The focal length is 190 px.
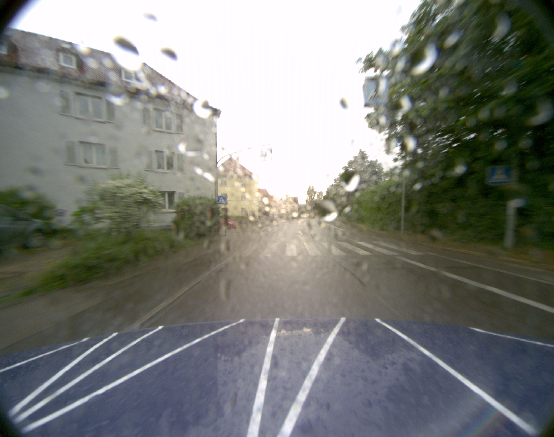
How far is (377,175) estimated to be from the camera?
31.3 meters

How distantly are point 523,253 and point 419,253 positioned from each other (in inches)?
108

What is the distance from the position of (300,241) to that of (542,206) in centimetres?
963

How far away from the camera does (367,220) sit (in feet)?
62.7

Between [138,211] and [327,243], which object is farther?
[327,243]

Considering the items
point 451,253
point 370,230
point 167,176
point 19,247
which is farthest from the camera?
point 370,230

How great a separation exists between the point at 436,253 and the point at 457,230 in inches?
91.1

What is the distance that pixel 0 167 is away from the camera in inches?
392

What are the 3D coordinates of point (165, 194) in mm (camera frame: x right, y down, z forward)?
(-7853, -1794, 13552)

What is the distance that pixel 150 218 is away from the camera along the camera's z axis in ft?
21.9

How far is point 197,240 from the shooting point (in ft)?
36.7

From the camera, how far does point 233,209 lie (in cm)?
3839

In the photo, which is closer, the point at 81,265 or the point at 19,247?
the point at 81,265

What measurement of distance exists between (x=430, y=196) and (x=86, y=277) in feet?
46.4

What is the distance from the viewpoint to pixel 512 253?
21.3ft

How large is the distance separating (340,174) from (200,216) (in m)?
28.2

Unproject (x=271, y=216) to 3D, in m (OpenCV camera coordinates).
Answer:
(-1.76, -1.10, 51.25)

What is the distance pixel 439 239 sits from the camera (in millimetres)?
9973

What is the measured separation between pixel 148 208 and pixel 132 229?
798mm

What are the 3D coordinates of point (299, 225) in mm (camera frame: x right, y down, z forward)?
(3359, 776, 30022)

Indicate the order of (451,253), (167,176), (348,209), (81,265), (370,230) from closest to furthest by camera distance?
(81,265), (451,253), (167,176), (370,230), (348,209)

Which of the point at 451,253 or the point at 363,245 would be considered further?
the point at 363,245

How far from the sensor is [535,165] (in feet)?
20.4
